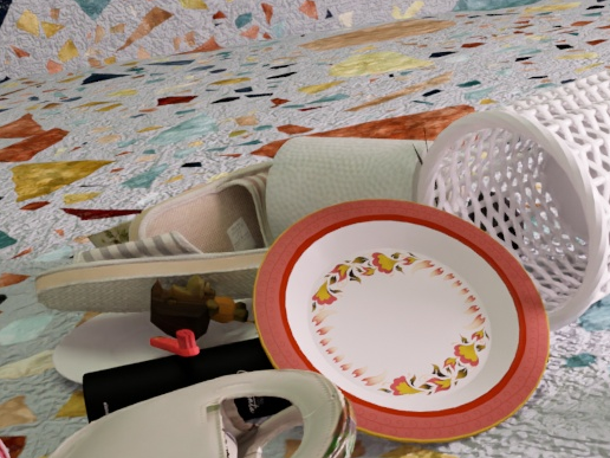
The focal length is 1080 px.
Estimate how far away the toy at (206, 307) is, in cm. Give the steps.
Edges: (150, 308), (249, 308)
Actual size ≈ 8.7 cm
Apparent size = 249 − 150 = 99 px
Depth = focal length × actual size ÷ apparent size = 1080 × 8.7 ÷ 99 = 94.9 cm
